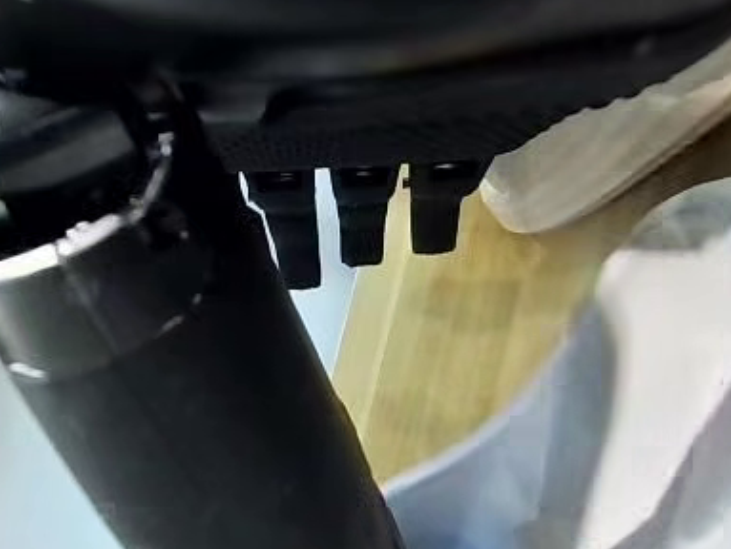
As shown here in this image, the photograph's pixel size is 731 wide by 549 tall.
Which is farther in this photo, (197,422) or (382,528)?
(382,528)

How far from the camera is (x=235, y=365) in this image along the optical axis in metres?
0.07

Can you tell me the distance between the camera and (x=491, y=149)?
0.08 m

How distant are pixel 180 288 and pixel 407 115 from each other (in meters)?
0.04

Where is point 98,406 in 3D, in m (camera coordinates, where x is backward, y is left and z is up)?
(-0.059, 0.029, -0.014)

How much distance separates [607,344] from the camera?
6.09 inches

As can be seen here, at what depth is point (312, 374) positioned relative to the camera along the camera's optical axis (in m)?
0.08

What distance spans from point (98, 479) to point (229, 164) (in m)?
0.04

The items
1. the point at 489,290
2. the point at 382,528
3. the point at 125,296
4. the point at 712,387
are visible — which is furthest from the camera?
the point at 489,290

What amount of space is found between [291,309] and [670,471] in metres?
0.10

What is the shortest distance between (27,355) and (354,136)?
0.154 feet

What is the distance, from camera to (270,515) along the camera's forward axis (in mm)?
73

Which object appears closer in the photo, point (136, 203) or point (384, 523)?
point (136, 203)

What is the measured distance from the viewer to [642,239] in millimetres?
148

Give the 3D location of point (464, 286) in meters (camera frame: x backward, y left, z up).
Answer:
(-0.270, -0.044, -0.006)

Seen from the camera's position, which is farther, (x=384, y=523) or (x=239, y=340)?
(x=384, y=523)

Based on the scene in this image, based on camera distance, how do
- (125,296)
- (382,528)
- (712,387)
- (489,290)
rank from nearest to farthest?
(125,296) < (382,528) < (712,387) < (489,290)

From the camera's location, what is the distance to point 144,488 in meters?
0.07

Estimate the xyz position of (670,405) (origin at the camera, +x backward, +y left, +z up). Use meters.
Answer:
(-0.137, -0.067, -0.030)

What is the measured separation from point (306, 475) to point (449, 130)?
1.93 inches

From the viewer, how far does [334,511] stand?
8.0cm

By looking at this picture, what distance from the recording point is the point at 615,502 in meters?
0.15

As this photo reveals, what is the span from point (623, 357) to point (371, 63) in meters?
0.12
